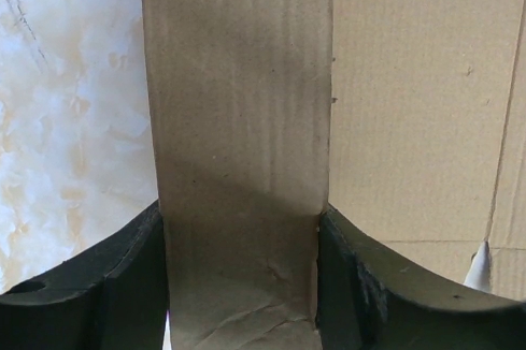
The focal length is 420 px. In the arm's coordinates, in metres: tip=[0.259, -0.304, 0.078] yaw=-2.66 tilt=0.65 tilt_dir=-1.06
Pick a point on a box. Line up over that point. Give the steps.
Box: pixel (235, 90)
Going straight down, the gripper lands at: (242, 209)
Offset right in the image ~ -0.001 m
Offset up in the image ~ 0.043 m
Image right, in the arm's axes = (cos(yaw), sin(yaw)) = (cos(-2.66), sin(-2.66)) = (-0.886, -0.463)
Image up, in the arm's axes = (-sin(yaw), cos(yaw)) = (0.463, -0.886)
Move = offset right * image right + offset up * image up = -0.001 * (-0.886, -0.463) + 0.043 * (0.463, -0.886) = (0.021, -0.038) m
New position = tip + move = (0.259, -0.304) + (0.021, -0.038) = (0.280, -0.342) m
Length of the move = sqrt(0.021**2 + (-0.038)**2) = 0.043 m
Lined up already (within 0.02 m)? 0.043 >= 0.02, so no
